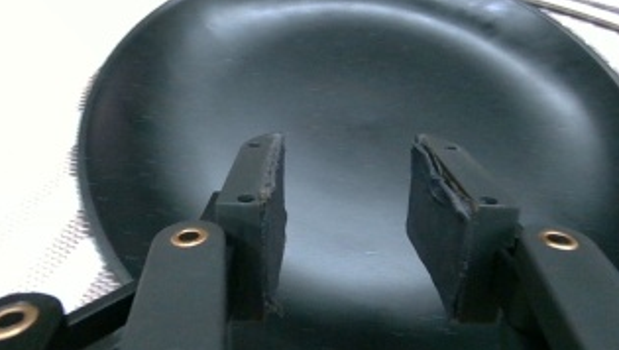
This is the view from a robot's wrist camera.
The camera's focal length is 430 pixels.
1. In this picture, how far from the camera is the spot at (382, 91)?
194 millimeters
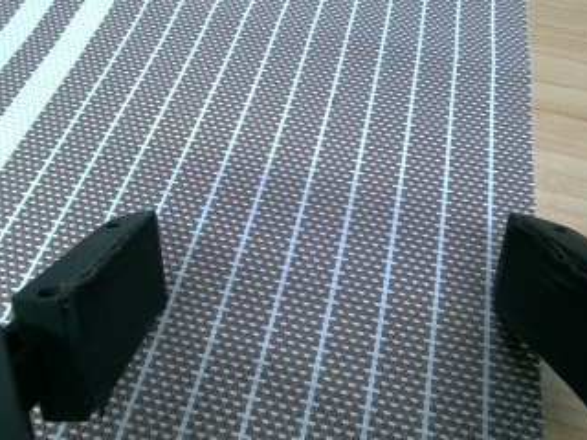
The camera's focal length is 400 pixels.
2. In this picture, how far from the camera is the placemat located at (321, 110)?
128 millimeters
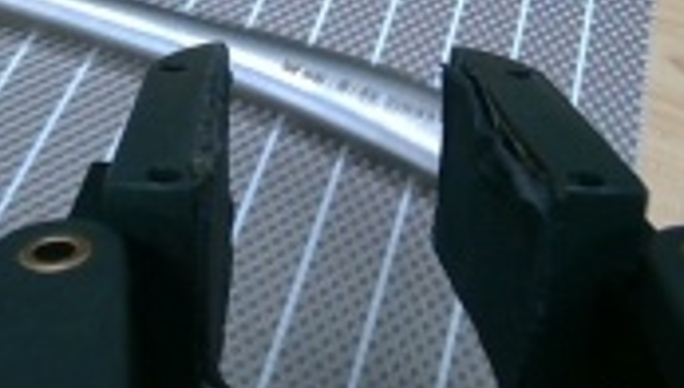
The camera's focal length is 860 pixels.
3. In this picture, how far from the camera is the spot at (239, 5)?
169 millimeters
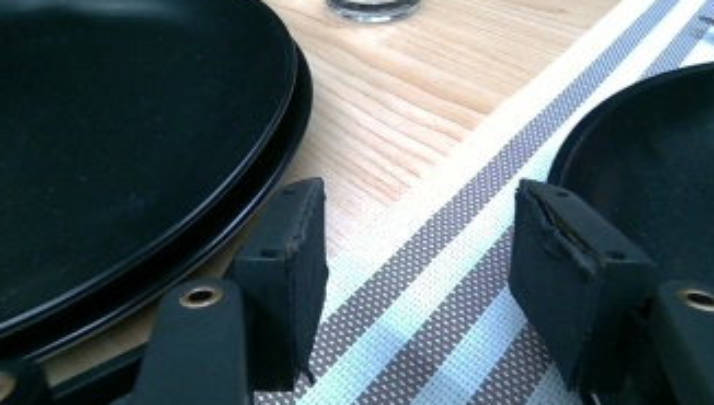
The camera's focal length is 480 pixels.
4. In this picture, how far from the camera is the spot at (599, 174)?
148 millimeters
